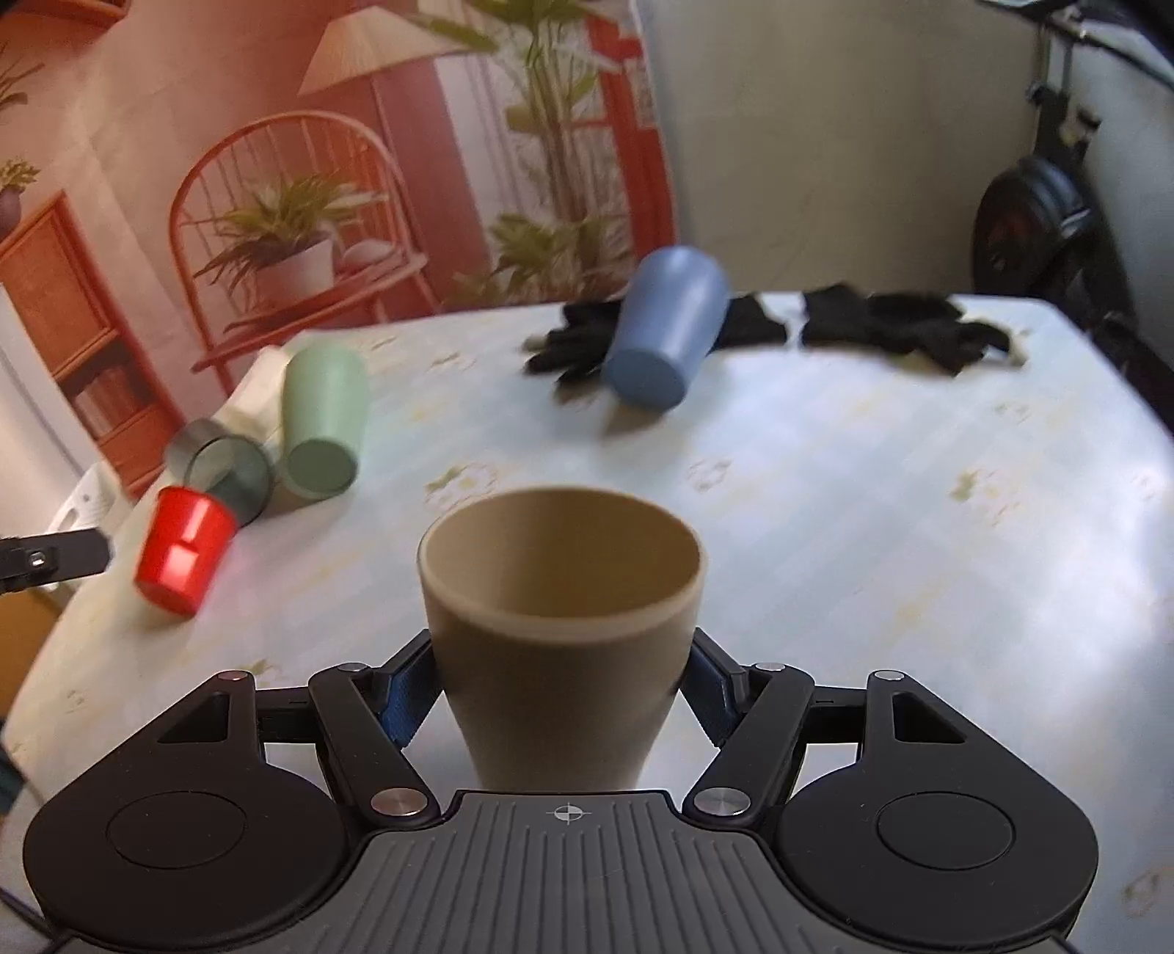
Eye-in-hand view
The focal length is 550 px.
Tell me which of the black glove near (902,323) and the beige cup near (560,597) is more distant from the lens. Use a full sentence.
Of the pair the black glove near (902,323) and the beige cup near (560,597), the one farther out is the black glove.
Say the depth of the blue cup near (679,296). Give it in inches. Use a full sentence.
Measured from the camera, the blue cup near (679,296) is 12.6 in away.
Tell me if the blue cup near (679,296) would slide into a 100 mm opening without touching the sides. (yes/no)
yes
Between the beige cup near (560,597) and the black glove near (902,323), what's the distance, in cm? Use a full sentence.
Measured point to point, the beige cup near (560,597) and the black glove near (902,323) are 35.6 cm apart.
